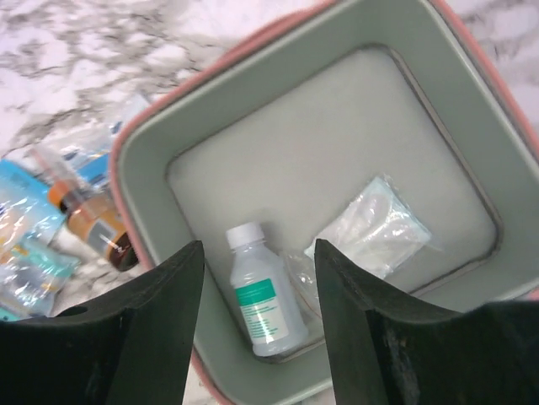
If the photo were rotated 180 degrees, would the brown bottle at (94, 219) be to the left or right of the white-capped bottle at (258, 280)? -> right
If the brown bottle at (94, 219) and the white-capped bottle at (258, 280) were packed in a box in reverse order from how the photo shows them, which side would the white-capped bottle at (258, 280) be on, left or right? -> left
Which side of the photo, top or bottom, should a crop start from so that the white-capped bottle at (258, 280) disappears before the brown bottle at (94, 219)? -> bottom
